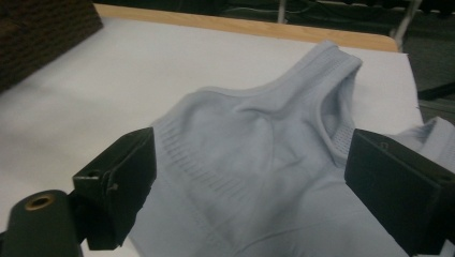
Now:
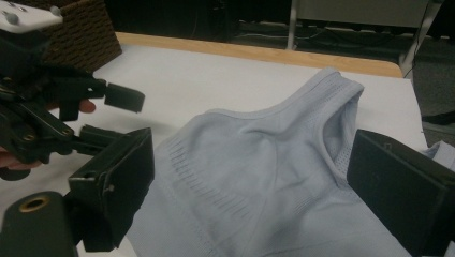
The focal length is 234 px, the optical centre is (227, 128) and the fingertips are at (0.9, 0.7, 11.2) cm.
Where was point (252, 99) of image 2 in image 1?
[245, 75]
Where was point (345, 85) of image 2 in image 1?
[343, 59]
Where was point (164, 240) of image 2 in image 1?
[159, 225]
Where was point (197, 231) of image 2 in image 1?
[194, 216]
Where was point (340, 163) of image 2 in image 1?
[338, 141]
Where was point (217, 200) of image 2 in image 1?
[213, 183]
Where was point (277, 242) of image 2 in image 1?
[276, 223]
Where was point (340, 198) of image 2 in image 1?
[338, 177]
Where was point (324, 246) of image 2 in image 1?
[323, 226]
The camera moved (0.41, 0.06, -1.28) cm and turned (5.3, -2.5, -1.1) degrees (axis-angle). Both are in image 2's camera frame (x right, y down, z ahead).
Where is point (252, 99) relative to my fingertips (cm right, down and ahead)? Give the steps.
Same point in image 1: (245, 75)
Lens distortion: small
Without the rotation = (245, 75) rotated by (-5.3, 2.5, 1.1) degrees = (256, 98)
Shift in x = 256 - 252 = 4 px, too small to triangulate
Depth ≈ 36.3 cm
Right of the camera = (x - centre x) × depth / focal length = (252 - 227) × 36.3 / 234 = 3.9 cm
Down from the camera = (y - centre y) × depth / focal length = (99 - 128) × 36.3 / 234 = -4.5 cm
From the fingertips = (right, down, depth) - fingertips = (3.9, -4.5, 36.3) - (0.9, 0.7, 11.2) = (3.0, -5.2, 25.1) cm
If I closed now, would that point be between the fingertips? no
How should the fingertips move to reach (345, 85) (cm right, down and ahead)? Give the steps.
Same point in image 1: (343, 59)
Lens distortion: small
Without the rotation = (343, 59) rotated by (-5.3, 2.5, 1.1) degrees = (354, 83)
Shift in x = 354 - 345 = 9 px, too small to triangulate
Depth ≈ 26.8 cm
Right of the camera = (x - centre x) × depth / focal length = (345 - 227) × 26.8 / 234 = 13.5 cm
Down from the camera = (y - centre y) × depth / focal length = (85 - 128) × 26.8 / 234 = -4.9 cm
From the fingertips = (right, down, depth) - fingertips = (13.5, -4.9, 26.8) - (0.9, 0.7, 11.2) = (12.6, -5.6, 15.6) cm
If I closed now, would that point be between the fingertips? no
